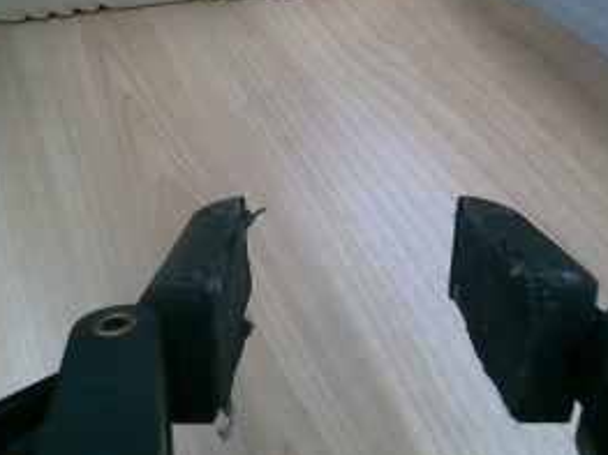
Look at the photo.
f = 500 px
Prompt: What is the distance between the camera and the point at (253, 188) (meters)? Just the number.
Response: 0.221

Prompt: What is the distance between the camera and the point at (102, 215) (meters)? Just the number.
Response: 0.226

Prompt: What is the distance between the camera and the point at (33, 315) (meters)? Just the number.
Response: 0.210

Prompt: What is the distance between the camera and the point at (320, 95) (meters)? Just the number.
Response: 0.238

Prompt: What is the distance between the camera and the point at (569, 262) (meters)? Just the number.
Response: 0.077

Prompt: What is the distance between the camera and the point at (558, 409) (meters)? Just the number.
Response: 0.079

